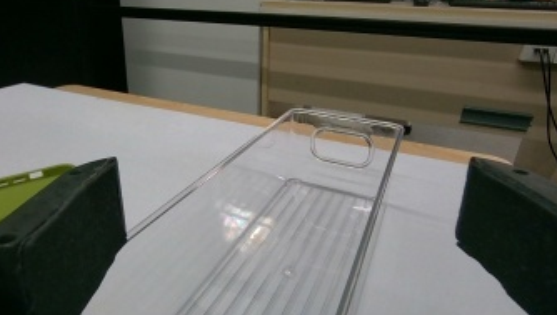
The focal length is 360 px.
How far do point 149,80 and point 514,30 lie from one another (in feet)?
5.042

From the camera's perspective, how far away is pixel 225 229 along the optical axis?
25.2 cm

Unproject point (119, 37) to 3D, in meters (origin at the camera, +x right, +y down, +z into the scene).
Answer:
(-0.685, -0.516, 1.501)

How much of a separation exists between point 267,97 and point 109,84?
71.9cm

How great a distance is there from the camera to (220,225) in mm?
244

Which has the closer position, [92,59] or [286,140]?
[286,140]

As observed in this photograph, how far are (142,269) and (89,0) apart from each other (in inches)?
62.69

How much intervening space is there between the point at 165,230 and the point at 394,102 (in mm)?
1379

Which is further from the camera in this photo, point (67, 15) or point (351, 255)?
point (67, 15)

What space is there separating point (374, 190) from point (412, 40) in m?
1.161

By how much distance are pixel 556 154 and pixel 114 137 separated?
4.719ft

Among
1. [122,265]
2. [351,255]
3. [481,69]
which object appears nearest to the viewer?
[122,265]

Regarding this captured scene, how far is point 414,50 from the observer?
1.332 metres

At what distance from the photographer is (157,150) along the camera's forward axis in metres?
0.409

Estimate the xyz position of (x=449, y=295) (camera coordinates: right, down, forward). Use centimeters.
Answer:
(10.6, 8.6, 23.4)

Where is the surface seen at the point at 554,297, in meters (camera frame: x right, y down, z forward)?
(0.053, 0.027, 0.073)

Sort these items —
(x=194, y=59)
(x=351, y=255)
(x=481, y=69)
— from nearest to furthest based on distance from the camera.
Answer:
(x=351, y=255) < (x=481, y=69) < (x=194, y=59)

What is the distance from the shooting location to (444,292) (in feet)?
0.772

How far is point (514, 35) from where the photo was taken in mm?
931

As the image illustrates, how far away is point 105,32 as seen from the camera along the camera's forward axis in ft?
4.871

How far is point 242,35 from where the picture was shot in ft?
5.048

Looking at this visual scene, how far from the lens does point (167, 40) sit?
66.21 inches

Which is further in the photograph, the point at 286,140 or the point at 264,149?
the point at 286,140
